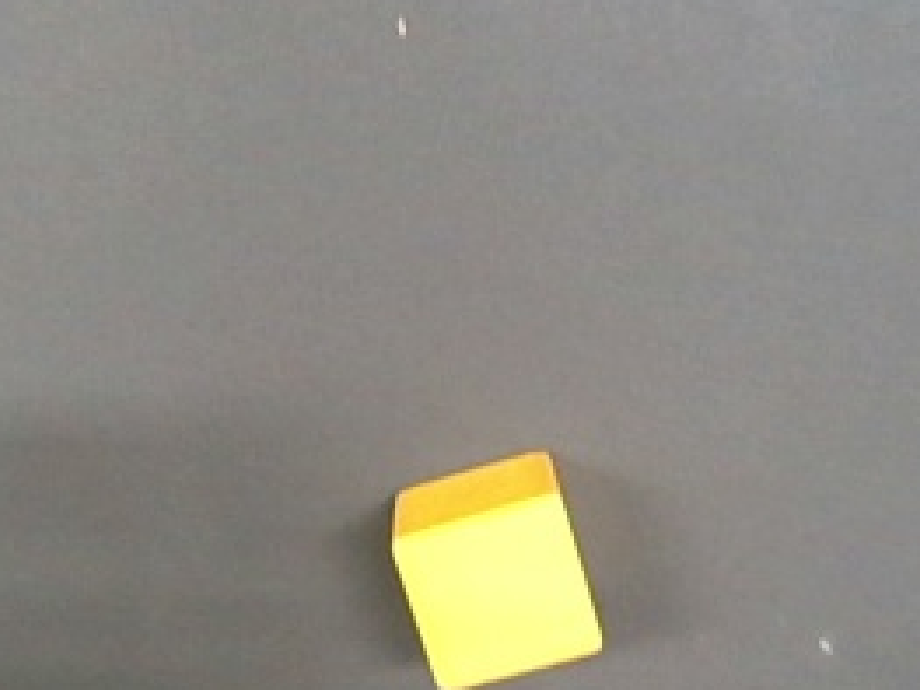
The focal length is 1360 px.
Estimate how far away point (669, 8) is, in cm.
38.5
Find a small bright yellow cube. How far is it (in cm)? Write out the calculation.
Pixel: (484, 541)
Edges: (463, 475), (521, 673)
Span in pixels = √((521 − 463)² + (673 − 475)²) = 206 px
Real span ≈ 6.3 cm
Depth = focal length × real span / span in pixels = 1360 × 6.3 / 206 = 41.6 cm
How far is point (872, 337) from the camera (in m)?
0.414
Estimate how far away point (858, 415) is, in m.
0.422
